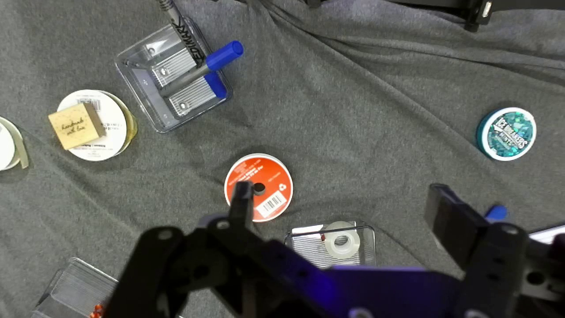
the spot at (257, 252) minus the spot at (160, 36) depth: -33.4 cm
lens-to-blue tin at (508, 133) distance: 48.1 cm
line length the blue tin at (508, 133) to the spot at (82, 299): 70.5 cm
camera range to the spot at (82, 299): 51.5 cm
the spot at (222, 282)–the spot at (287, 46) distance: 40.8 cm
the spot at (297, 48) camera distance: 46.8 cm
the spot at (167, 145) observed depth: 48.8 cm
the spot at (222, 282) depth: 11.7 cm
